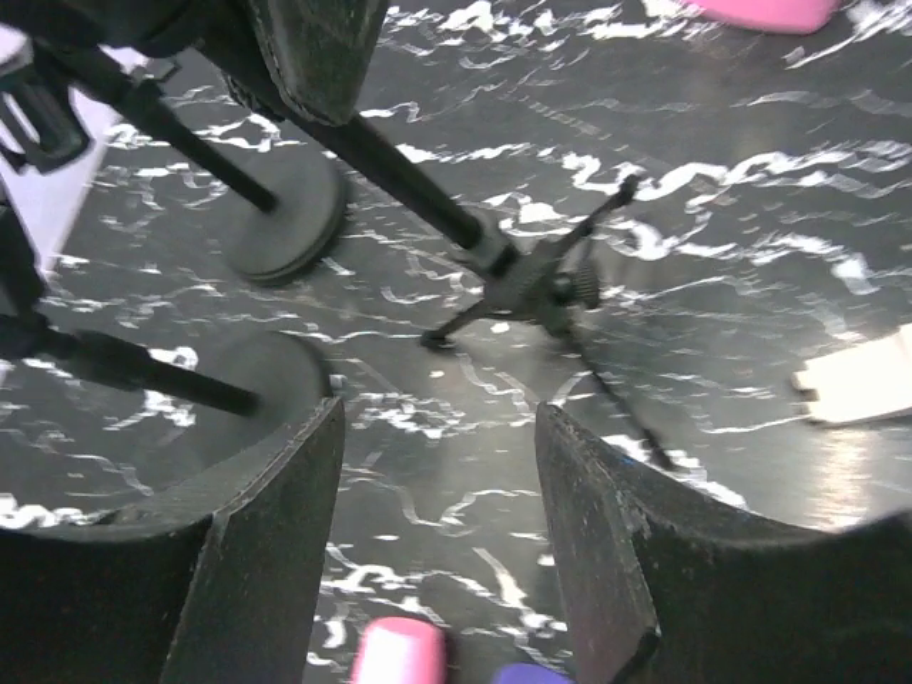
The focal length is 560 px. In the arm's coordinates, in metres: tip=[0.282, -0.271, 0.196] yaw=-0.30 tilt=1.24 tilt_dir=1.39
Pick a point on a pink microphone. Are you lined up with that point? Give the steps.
Pink microphone: at (403, 649)
Where the gripper would land if it went straight down: (539, 484)
Gap right in the image ≈ -0.065 m
Gap up in the image ≈ -0.082 m
Image right, in the arm's axes = (cos(yaw), sin(yaw)) = (cos(-0.30), sin(-0.30)) = (0.955, -0.296)
Image up, in the arm's axes = (-sin(yaw), cos(yaw)) = (0.296, 0.955)
Move = gap right × image right + gap up × image up = -0.065 × (0.955, -0.296) + (-0.082) × (0.296, 0.955) = (-0.086, -0.059) m
Target = tip + move = (0.282, -0.271) + (-0.086, -0.059) = (0.196, -0.330) m
Length of the move = √((-0.086)² + (-0.059)²) = 0.104 m
Lined up (within 0.02 m)? 0.104 ≥ 0.02, so no
